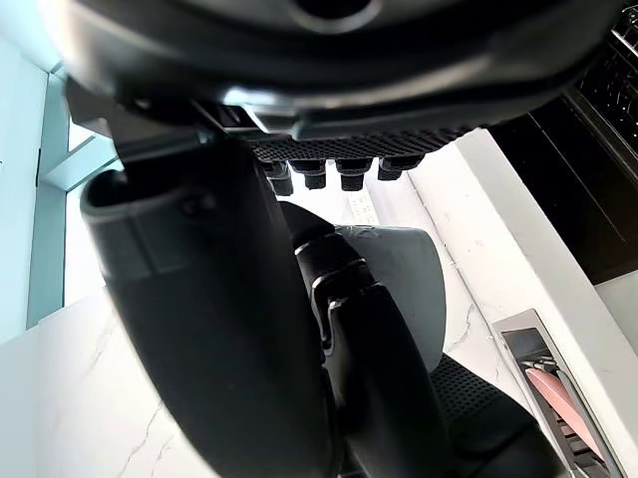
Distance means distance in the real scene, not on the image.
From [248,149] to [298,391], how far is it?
0.168ft

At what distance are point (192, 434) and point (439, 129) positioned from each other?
0.08 meters

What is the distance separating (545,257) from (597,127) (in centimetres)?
20.0

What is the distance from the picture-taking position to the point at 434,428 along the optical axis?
0.08 metres

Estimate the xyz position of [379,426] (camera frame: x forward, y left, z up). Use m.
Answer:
(0.080, -0.015, -0.049)

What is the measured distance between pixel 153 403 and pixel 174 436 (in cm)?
12.9

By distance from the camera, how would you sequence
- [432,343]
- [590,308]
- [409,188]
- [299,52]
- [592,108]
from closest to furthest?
[299,52] < [432,343] < [590,308] < [592,108] < [409,188]

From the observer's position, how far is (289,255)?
6.7cm

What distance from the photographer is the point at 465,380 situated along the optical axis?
0.308 feet

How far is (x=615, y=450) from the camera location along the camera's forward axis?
307mm

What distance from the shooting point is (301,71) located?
0.04m

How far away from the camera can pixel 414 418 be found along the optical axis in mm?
78

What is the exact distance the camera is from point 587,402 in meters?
0.34

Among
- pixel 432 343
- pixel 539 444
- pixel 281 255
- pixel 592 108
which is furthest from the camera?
pixel 592 108

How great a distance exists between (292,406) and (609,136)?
0.50 meters

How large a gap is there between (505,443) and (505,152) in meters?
0.41

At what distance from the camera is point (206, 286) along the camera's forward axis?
0.05 meters

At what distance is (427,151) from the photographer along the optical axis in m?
0.09

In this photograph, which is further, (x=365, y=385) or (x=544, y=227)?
(x=544, y=227)

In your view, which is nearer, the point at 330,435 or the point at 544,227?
the point at 330,435

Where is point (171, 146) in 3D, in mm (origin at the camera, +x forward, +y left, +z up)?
(51, 26, 16)

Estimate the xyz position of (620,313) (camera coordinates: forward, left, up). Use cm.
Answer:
(29.9, -29.8, -7.0)

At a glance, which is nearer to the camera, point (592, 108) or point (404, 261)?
point (404, 261)
